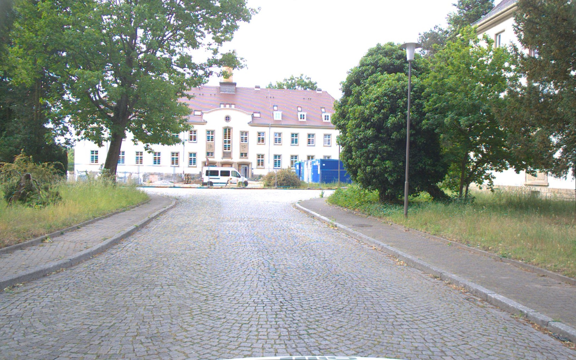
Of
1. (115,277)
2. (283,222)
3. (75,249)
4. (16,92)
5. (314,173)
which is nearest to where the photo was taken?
(115,277)

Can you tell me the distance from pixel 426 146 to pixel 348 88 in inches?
162

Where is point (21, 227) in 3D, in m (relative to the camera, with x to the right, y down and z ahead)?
(-6.56, 1.15, 11.73)

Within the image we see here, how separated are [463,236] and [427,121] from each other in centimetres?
616

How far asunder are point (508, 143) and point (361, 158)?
5914 mm

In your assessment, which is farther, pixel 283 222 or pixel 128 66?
pixel 128 66

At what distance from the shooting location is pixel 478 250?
10.2 meters

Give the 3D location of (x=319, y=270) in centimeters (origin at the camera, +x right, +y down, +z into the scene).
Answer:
(44, 149, 809)

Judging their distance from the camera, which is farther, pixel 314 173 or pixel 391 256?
pixel 314 173

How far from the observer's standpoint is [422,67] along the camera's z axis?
19.9 m

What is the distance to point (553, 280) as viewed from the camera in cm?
759

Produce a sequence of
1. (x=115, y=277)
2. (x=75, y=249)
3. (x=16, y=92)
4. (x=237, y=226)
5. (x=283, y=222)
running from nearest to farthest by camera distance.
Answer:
(x=115, y=277) < (x=75, y=249) < (x=237, y=226) < (x=283, y=222) < (x=16, y=92)

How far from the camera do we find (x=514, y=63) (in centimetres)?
1475

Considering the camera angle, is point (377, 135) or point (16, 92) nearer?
point (377, 135)

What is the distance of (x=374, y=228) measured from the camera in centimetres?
1458

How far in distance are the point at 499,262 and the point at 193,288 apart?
5.83 meters

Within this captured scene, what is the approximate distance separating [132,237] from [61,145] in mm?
18620

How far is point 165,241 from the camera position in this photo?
11685 mm

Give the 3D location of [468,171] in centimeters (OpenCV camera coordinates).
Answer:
(760, -24, 2093)

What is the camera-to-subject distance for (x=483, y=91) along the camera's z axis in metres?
17.4

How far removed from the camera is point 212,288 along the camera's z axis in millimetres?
6935

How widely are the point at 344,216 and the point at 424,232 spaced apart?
566 cm

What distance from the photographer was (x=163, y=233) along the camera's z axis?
43.9 ft
